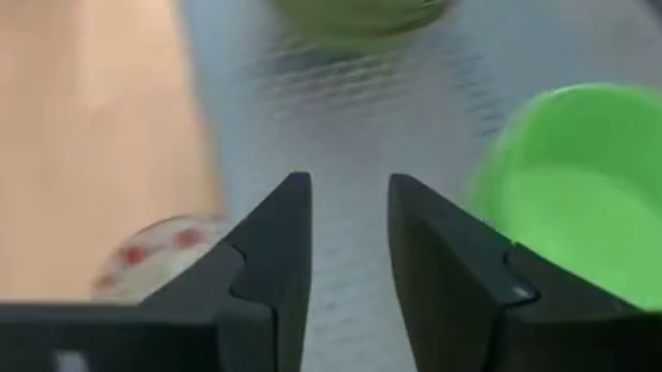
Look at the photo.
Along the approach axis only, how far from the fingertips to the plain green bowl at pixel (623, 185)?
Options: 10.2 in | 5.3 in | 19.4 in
5.3 in

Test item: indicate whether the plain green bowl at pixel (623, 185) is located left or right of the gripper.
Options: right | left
right

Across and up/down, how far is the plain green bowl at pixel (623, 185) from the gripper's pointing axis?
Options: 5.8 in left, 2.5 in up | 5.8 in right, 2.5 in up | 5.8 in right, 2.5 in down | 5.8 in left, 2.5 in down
5.8 in right, 2.5 in down

